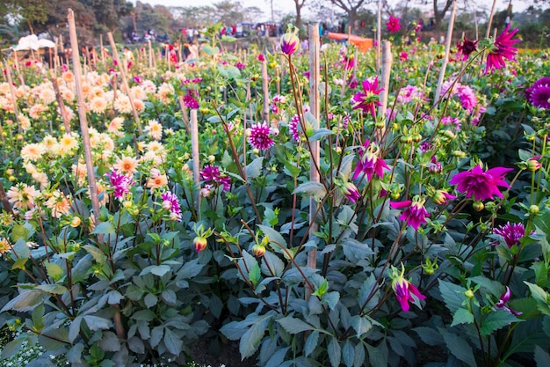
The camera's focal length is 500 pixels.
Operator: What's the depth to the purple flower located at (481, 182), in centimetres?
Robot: It's about 116.7cm away.
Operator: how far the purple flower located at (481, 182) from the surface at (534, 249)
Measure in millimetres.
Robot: Roughly 323mm in a straight line.
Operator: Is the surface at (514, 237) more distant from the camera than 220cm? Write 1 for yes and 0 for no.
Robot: 0
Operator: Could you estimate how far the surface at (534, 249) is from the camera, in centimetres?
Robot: Around 133.2cm.
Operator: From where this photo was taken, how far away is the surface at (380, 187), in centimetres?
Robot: The surface at (380, 187) sits about 141.5cm away.
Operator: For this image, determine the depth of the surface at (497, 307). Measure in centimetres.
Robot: It's 122.3cm away.
